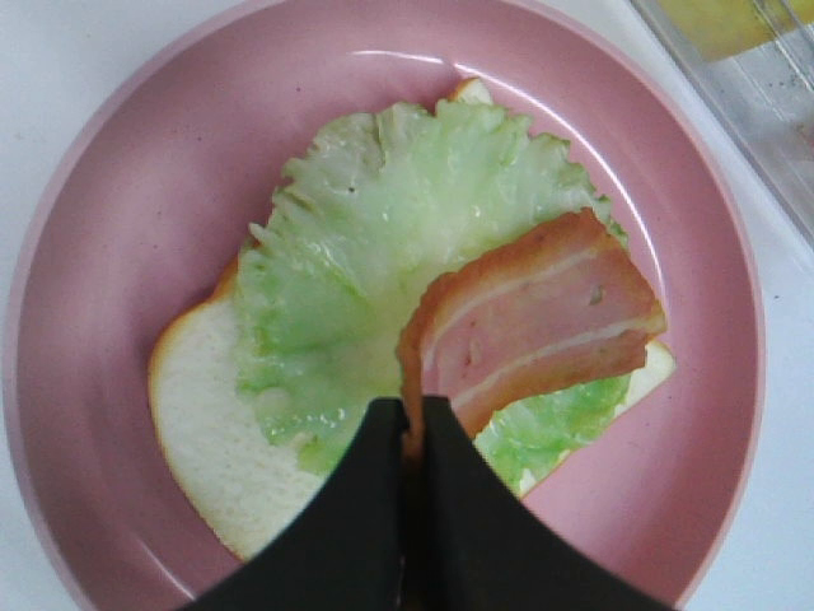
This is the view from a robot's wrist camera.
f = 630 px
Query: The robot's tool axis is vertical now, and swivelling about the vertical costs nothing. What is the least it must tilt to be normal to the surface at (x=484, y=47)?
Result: 55 deg
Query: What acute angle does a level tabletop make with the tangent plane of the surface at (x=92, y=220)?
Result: 52 deg
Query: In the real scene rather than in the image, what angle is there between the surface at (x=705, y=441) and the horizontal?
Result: 61 deg
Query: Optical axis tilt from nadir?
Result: 13 deg
